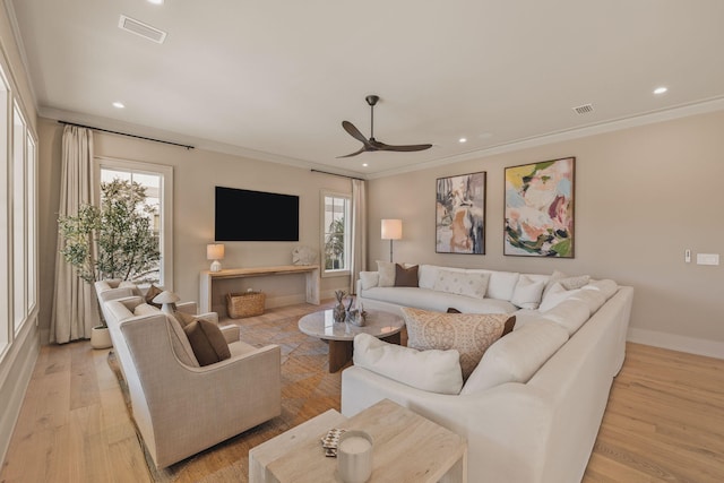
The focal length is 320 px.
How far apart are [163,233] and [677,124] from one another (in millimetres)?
6451

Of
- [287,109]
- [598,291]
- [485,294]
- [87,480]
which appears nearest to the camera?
[87,480]

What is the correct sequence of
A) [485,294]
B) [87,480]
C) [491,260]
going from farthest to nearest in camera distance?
[491,260]
[485,294]
[87,480]

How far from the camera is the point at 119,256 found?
369cm

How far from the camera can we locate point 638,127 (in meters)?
3.76

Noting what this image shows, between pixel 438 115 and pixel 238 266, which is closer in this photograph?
pixel 438 115

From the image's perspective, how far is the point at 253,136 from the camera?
15.1 feet

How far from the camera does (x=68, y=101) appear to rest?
11.3ft

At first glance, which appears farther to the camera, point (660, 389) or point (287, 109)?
point (287, 109)

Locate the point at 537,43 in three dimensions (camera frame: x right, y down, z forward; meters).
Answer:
(1.31, -1.48, 2.38)

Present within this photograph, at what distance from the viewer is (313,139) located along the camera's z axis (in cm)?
470

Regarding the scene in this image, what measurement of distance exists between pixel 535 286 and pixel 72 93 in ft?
17.8

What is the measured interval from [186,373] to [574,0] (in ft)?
10.3

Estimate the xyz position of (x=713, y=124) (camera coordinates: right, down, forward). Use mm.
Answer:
(3679, -1220, 3336)

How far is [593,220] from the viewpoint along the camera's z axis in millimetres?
4098

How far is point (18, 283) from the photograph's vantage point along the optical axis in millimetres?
2682

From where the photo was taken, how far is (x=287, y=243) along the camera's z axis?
5891 mm

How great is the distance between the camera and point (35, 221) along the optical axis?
3439 millimetres

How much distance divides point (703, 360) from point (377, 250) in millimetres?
4965

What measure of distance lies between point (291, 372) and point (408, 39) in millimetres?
2937

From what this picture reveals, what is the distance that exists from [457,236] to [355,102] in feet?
10.0

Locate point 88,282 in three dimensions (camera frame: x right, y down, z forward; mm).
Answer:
(-3195, 476, 3725)

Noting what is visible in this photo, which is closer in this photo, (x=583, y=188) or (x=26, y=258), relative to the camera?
(x=26, y=258)
